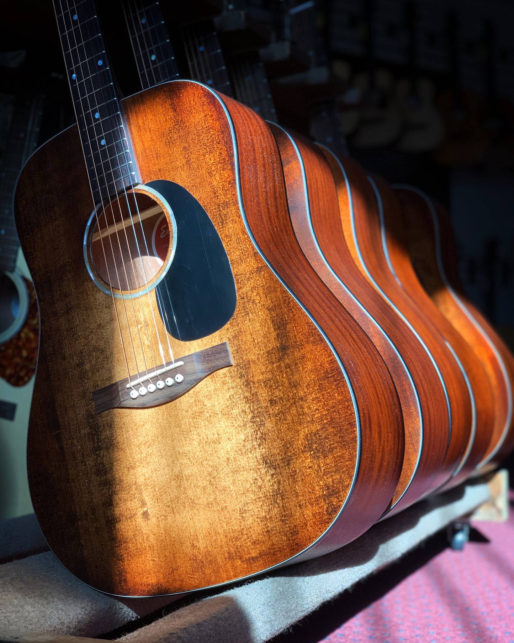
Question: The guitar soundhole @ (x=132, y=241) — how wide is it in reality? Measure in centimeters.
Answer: About 11.3 cm

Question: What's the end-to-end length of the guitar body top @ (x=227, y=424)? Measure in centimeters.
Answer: About 46.6 cm

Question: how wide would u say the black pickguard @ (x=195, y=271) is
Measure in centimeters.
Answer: About 7.2 cm

